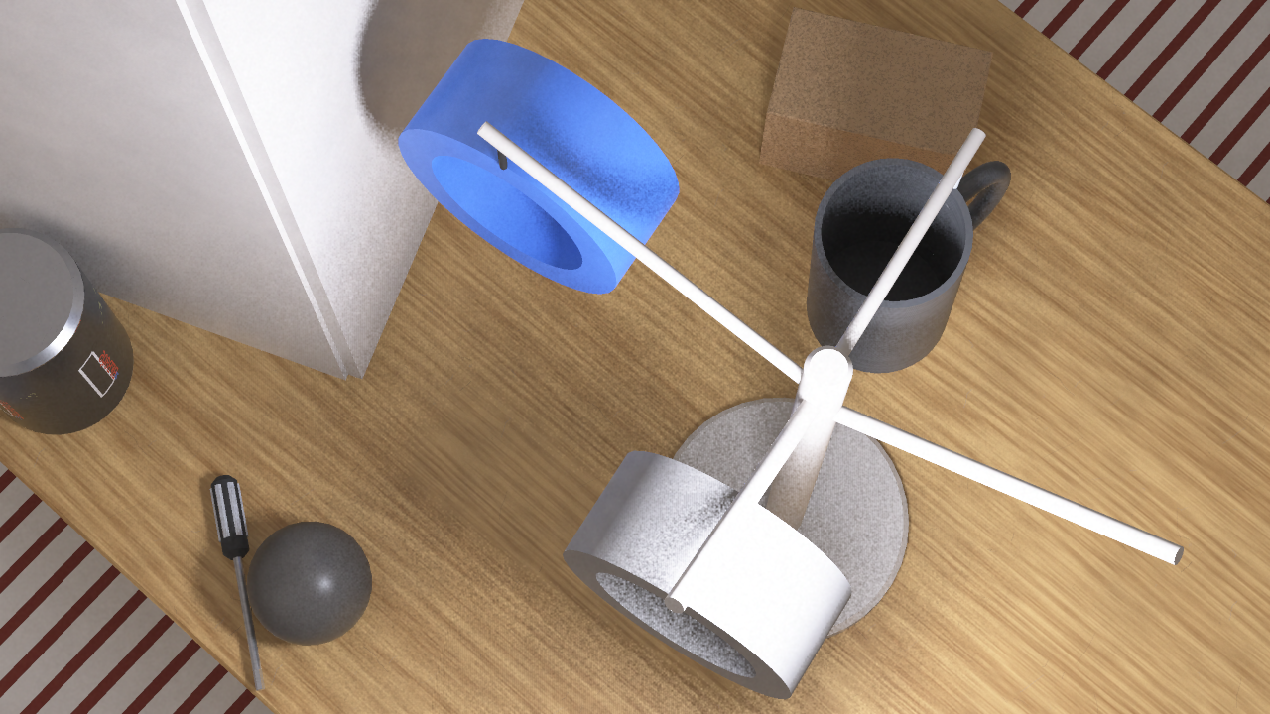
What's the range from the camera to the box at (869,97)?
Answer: 41.4in
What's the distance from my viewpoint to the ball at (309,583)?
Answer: 38.6in
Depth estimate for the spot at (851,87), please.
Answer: 41.4in
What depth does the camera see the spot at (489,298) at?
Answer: 42.8in
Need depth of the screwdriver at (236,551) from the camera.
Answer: 40.7in
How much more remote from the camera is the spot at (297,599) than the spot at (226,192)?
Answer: 5.3in
